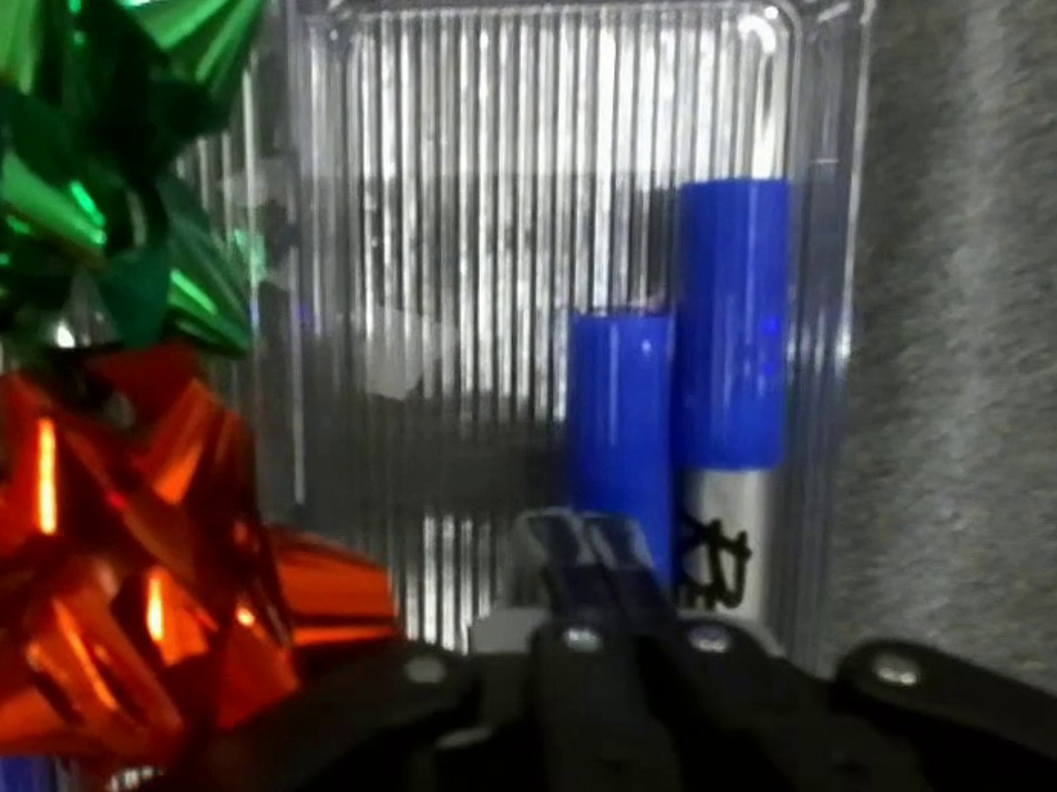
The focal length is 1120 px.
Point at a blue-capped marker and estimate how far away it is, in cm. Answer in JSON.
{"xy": [731, 229], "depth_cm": 16.9}
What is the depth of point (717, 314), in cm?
17.2
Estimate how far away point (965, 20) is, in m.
0.179
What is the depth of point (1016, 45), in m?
0.179
